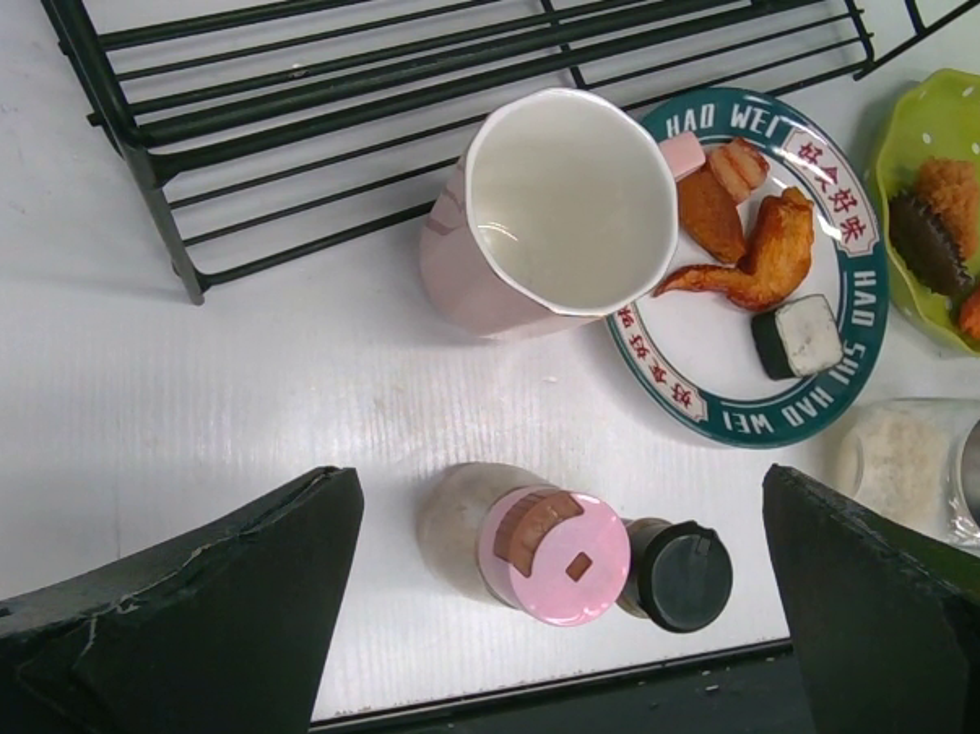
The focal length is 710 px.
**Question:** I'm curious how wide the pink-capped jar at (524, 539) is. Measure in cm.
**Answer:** 4.6 centimeters wide.

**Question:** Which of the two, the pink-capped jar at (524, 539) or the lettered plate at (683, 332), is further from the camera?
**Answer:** The farther one is the lettered plate.

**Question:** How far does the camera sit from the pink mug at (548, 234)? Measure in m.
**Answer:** Maybe 0.323 meters.

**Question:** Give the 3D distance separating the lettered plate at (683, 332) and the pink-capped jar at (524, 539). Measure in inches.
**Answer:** Just about 7.3 inches.

